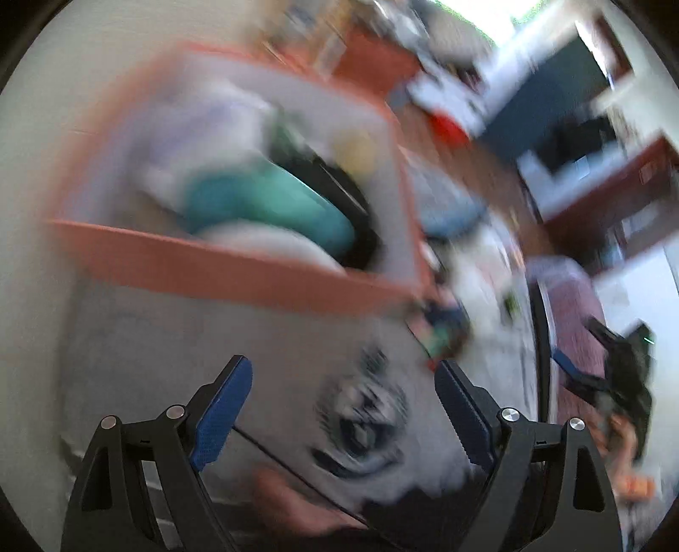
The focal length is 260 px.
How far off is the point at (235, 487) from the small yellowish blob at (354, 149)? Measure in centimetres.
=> 47.8
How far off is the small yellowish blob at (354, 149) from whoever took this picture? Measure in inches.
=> 14.6
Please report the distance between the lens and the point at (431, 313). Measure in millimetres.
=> 356
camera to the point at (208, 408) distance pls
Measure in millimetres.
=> 71
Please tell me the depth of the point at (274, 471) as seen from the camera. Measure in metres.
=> 0.219
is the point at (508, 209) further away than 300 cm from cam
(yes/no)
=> No.
